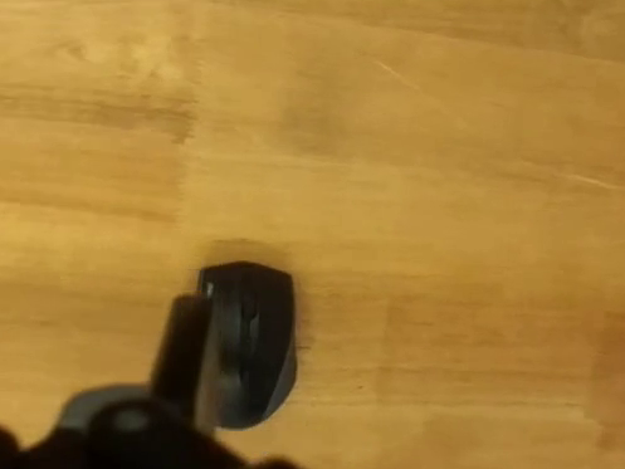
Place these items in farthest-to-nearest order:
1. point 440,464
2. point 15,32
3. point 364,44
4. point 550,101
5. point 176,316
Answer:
point 440,464 > point 550,101 > point 364,44 > point 15,32 > point 176,316

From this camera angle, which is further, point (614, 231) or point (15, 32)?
point (614, 231)

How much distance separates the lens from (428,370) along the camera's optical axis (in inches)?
22.32

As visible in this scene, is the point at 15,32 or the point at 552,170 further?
the point at 552,170

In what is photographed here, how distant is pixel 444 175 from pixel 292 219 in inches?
3.62

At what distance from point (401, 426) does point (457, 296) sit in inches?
3.53

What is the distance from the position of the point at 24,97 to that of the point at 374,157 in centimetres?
19.2

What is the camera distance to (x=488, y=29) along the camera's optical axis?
0.516 meters

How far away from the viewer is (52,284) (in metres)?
0.500

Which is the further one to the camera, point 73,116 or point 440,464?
point 440,464

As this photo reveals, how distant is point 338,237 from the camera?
0.529 meters

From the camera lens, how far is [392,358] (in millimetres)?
559

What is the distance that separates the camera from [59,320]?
507mm

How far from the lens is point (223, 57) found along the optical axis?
1.599 ft

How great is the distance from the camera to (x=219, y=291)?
0.504 m

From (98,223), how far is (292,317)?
118 mm

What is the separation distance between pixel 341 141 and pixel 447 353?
151mm

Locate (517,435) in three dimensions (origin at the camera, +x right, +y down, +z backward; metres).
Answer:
(0.130, 0.129, -0.595)

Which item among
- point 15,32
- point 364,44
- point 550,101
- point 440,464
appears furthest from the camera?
point 440,464

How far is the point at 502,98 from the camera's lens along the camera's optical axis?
1.737 feet

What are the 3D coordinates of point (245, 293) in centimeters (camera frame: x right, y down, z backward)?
(-3.7, 3.2, -50.4)

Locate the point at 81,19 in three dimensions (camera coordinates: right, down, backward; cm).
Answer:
(-11.8, -11.0, -46.7)

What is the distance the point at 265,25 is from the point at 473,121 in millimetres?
132
